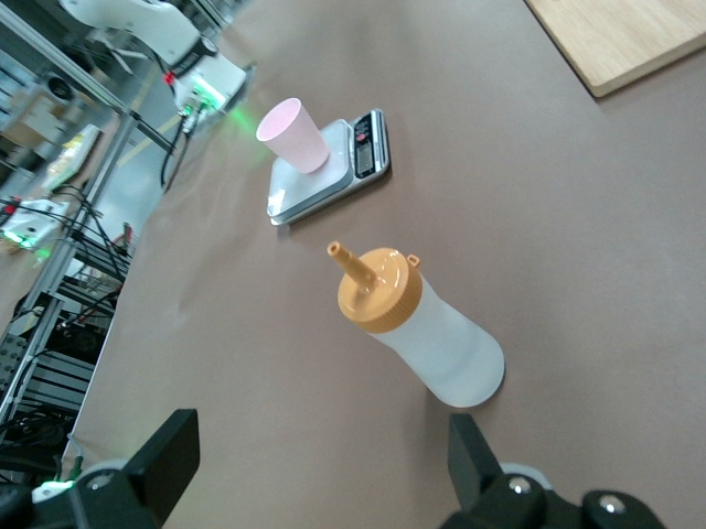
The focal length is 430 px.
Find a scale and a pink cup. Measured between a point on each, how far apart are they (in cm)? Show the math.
Scale: at (356, 162), depth ~ 60.1 cm
Pink cup: at (288, 129), depth ~ 55.2 cm
Offset across the image ~ 9.4 cm
Depth offset = 60.1 - 55.2 = 4.9 cm
Total distance = sqrt(offset across the image**2 + depth offset**2) = sqrt(9.4**2 + 4.9**2) = 10.6 cm
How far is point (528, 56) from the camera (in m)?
0.540
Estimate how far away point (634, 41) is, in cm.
43.5
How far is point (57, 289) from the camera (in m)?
1.461
